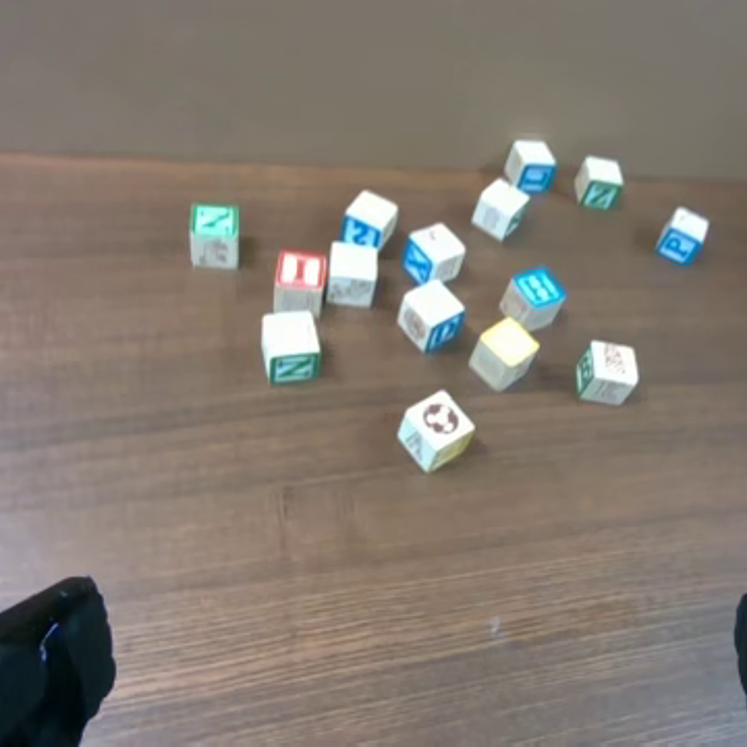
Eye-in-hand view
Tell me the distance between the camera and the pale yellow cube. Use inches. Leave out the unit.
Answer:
17
